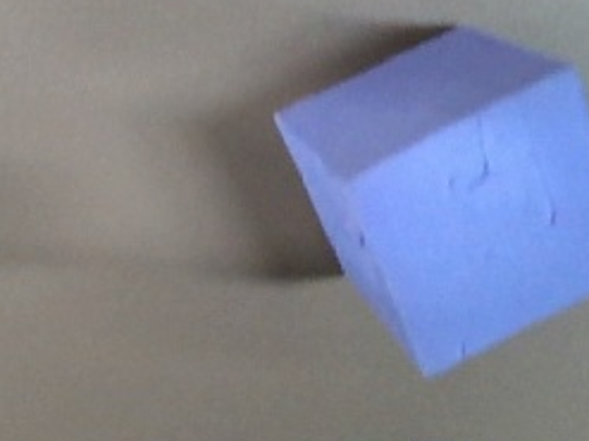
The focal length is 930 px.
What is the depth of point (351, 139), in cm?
22.5
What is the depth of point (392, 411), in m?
0.30
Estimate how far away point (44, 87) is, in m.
0.25
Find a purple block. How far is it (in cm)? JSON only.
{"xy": [451, 165], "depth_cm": 21.3}
